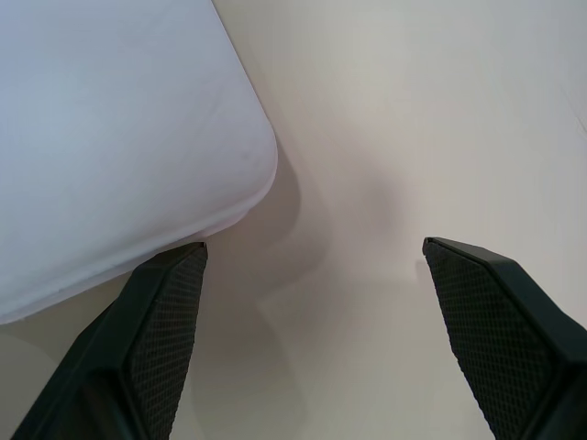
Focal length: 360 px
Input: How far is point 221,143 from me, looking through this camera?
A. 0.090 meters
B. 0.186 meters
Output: A
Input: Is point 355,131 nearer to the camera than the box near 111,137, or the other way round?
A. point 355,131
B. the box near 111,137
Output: B
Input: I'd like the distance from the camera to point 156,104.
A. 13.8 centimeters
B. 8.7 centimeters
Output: B
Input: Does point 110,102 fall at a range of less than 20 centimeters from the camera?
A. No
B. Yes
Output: B
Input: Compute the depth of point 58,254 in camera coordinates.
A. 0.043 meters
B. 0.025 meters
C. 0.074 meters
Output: C
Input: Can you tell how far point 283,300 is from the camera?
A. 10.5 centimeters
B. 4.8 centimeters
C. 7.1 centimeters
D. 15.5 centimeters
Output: A
